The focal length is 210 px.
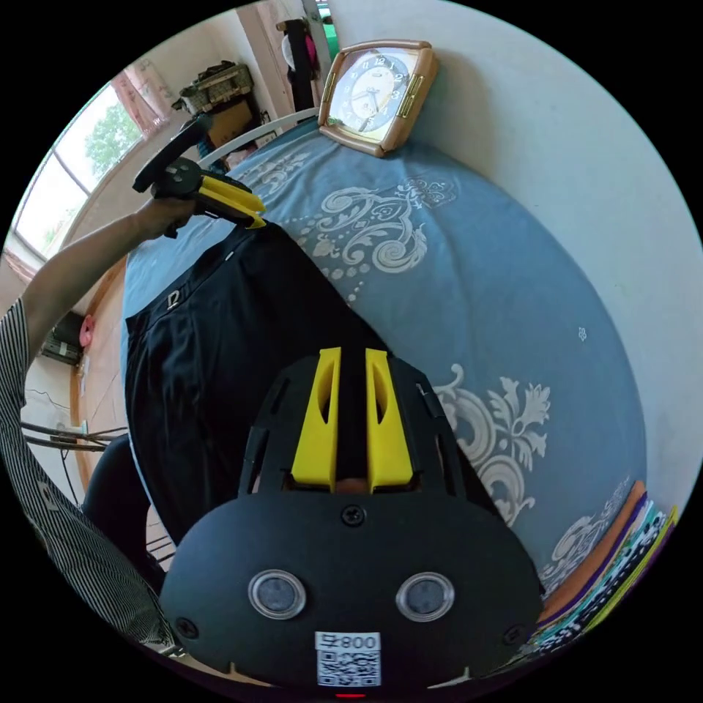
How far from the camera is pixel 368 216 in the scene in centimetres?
26.8

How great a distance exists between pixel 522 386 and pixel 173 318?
50.7 cm

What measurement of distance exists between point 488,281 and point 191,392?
420 millimetres

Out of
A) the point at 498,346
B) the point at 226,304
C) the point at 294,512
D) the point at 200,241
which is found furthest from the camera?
the point at 200,241

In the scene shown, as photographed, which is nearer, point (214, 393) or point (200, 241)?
point (214, 393)

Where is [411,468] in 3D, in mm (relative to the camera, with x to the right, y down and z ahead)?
(19, 37, 62)

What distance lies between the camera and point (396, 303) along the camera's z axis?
0.23 metres

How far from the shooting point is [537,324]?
0.672 feet

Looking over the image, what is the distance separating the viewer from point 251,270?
0.25 m

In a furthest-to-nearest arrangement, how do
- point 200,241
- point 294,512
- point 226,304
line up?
point 200,241 → point 226,304 → point 294,512

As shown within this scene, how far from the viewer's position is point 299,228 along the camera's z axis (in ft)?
0.91

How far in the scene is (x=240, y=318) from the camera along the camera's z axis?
0.791ft

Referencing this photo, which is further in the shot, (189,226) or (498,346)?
(189,226)

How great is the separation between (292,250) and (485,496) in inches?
15.30

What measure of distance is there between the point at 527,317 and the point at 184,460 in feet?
1.70

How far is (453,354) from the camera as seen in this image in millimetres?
205

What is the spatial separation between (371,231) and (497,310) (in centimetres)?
19.9

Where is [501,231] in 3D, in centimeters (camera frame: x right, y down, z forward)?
(23.9, -20.7, 24.5)

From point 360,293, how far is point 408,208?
17.6cm

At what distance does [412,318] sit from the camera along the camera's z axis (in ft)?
0.72

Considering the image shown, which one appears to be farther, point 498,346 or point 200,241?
point 200,241

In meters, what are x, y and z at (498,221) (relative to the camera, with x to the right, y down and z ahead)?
(0.240, -0.230, 0.250)

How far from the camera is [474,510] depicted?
4.4 centimetres
